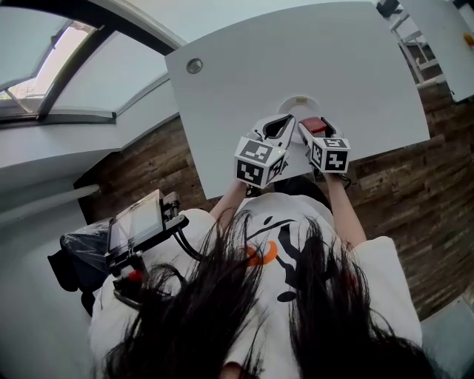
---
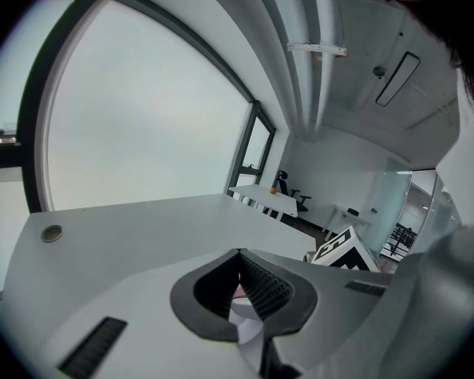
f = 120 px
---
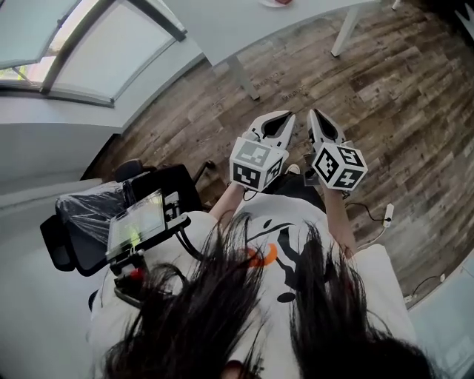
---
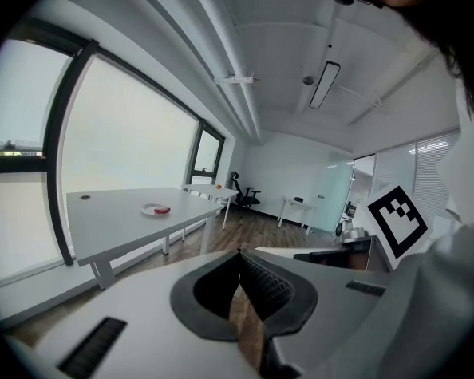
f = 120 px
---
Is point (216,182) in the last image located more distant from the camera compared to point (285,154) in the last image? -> no
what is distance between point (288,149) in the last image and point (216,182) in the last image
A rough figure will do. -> 189 cm
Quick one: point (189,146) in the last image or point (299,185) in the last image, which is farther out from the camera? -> point (299,185) in the last image
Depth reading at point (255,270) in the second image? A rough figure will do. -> 8 cm
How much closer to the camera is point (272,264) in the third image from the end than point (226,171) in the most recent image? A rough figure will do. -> 217 cm
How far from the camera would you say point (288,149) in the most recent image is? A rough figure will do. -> 271 cm
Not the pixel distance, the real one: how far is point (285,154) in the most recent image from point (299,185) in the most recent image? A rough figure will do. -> 82 cm
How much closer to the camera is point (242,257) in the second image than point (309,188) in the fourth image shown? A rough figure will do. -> 261 cm
